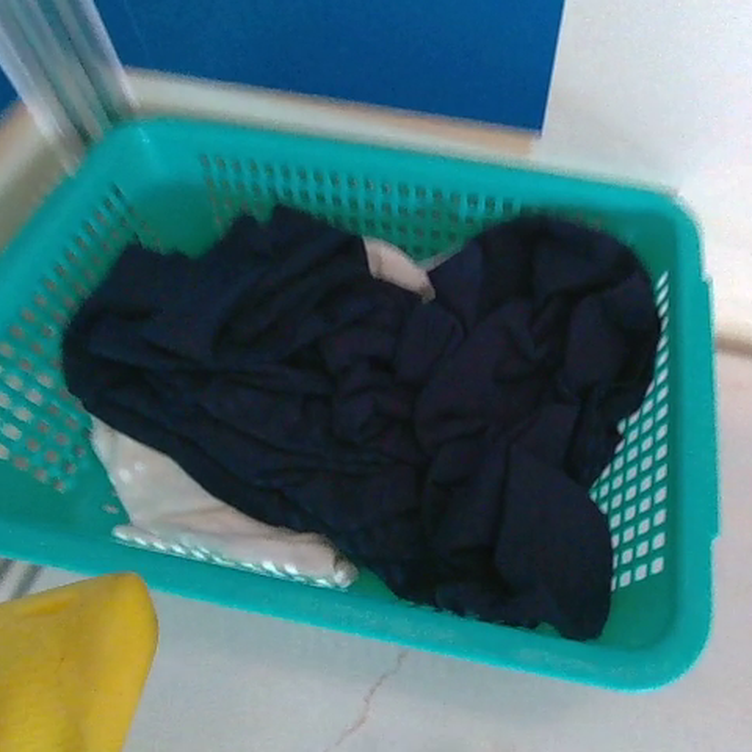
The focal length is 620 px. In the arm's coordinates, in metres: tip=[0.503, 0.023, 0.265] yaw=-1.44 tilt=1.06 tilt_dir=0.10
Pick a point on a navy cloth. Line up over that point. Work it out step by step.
Navy cloth: pixel (436, 434)
Spot straight below the gripper: (432, 739)
Offset right in the picture: about 0.000 m
Offset up in the picture: about 0.131 m
Picture right, in the arm's axes = (cos(yaw), sin(yaw)) = (cos(-1.44), sin(-1.44)) = (0.130, -0.991)
Picture up, in the arm's axes = (-sin(yaw), cos(yaw)) = (0.991, 0.130)
Move = offset right * picture right + offset up * picture up = 0.000 * (0.130, -0.991) + 0.131 * (0.991, 0.130) = (0.130, 0.017) m
New position = tip + move = (0.503, 0.023) + (0.130, 0.017) = (0.633, 0.040) m
Length of the move = sqrt(0.130^2 + 0.017^2) = 0.131 m
Lined up already (within 0.02 m)? 0.131 >= 0.02, so no
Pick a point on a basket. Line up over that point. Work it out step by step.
Basket: pixel (163, 184)
Spot straight below the gripper: (432, 739)
Offset right in the picture: about -0.171 m
Offset up in the picture: about 0.290 m
Picture right, in the arm's axes = (cos(yaw), sin(yaw)) = (cos(-1.44), sin(-1.44)) = (0.130, -0.991)
Picture up, in the arm's axes = (-sin(yaw), cos(yaw)) = (0.991, 0.130)
Move = offset right * picture right + offset up * picture up = -0.171 * (0.130, -0.991) + 0.290 * (0.991, 0.130) = (0.265, 0.207) m
New position = tip + move = (0.503, 0.023) + (0.265, 0.207) = (0.768, 0.230) m
Length of the move = sqrt(0.265^2 + 0.207^2) = 0.336 m
Lined up already (within 0.02 m)? 0.336 >= 0.02, so no
